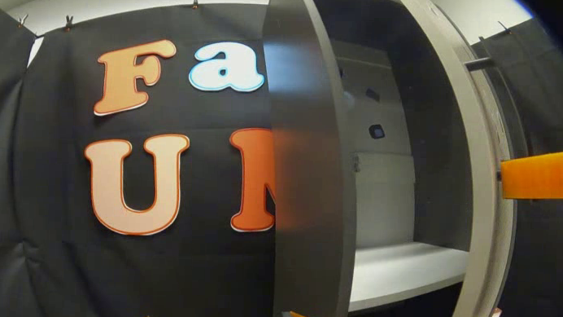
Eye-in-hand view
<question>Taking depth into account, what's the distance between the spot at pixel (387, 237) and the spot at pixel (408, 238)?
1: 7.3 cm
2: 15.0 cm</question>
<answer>1: 7.3 cm</answer>
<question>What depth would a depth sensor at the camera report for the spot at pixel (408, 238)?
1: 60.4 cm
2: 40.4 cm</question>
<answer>1: 60.4 cm</answer>
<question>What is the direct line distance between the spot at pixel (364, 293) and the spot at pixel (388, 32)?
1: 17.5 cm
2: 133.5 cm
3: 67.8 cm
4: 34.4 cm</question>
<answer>3: 67.8 cm</answer>
